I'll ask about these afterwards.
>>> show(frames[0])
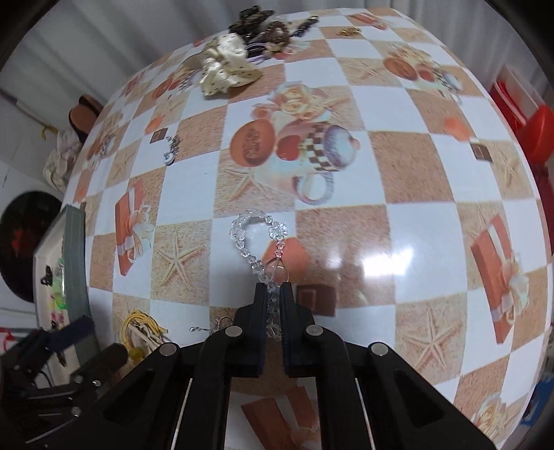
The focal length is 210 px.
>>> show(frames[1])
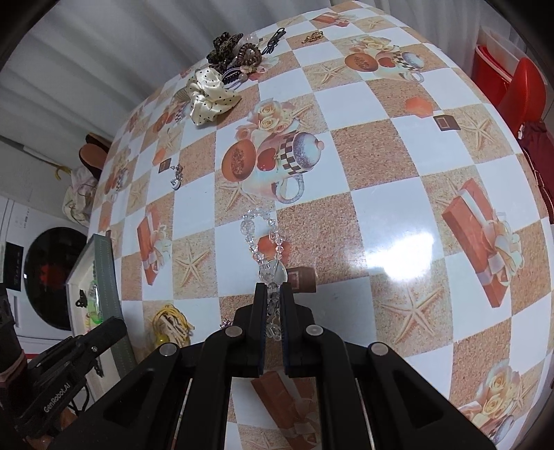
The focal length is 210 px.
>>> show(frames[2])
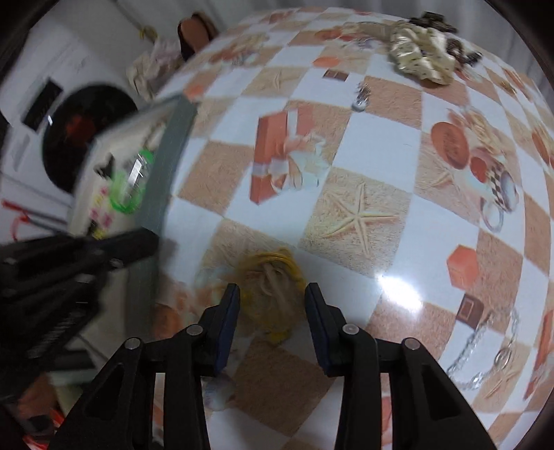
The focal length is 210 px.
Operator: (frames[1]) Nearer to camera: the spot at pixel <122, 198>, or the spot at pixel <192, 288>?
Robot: The spot at pixel <192, 288>.
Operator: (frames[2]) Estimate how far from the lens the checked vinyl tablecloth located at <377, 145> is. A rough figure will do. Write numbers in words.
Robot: One hundred forty-one millimetres.
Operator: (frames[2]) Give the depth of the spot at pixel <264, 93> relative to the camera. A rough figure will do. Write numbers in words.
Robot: One hundred ninety-two millimetres.
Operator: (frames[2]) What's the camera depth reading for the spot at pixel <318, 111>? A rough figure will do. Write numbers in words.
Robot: One hundred sixty-five millimetres.
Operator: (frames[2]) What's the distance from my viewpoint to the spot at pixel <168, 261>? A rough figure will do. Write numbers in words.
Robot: One hundred seventy-three millimetres.
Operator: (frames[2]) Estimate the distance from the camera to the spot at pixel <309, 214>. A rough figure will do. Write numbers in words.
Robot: One hundred forty-six millimetres.
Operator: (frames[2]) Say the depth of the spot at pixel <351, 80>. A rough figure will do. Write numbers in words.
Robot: One hundred sixty-five millimetres.
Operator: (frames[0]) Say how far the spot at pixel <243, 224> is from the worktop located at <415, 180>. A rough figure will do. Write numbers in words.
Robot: One hundred thirty-three millimetres.
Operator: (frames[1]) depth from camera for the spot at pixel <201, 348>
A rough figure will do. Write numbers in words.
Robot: Sixty-nine millimetres.
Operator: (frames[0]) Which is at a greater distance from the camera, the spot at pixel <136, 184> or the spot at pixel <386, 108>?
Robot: The spot at pixel <136, 184>.
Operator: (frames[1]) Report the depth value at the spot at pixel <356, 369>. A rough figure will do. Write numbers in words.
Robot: Sixty-six millimetres.
